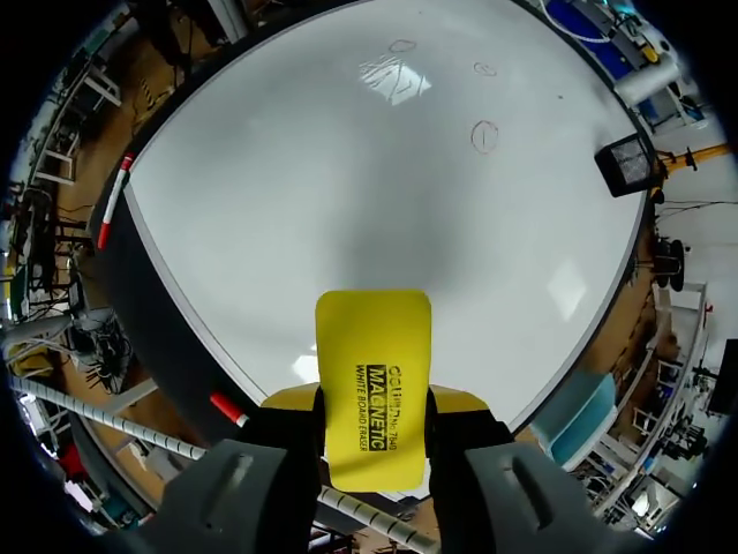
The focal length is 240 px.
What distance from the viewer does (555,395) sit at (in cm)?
22.1

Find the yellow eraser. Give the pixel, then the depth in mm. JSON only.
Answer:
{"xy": [376, 380], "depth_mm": 92}

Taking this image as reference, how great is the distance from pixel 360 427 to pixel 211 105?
0.346 metres

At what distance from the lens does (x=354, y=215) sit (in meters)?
0.197

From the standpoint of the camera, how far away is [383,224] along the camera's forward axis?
19.8cm

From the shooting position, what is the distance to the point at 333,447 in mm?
90

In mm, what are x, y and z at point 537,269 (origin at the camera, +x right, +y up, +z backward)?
(166, 13, -208)

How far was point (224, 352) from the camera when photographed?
194 mm

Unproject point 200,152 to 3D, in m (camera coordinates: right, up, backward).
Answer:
(-0.191, 0.141, -0.185)

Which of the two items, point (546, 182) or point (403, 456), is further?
point (546, 182)

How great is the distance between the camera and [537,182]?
0.204m

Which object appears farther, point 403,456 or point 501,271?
point 501,271

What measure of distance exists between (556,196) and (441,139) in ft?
0.485

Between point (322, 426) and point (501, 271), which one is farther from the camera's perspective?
point (501, 271)

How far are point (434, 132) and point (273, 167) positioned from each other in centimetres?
15.5

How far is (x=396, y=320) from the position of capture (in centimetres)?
9.3

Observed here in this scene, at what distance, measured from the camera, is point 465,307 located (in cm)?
20.4

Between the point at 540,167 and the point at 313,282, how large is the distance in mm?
269
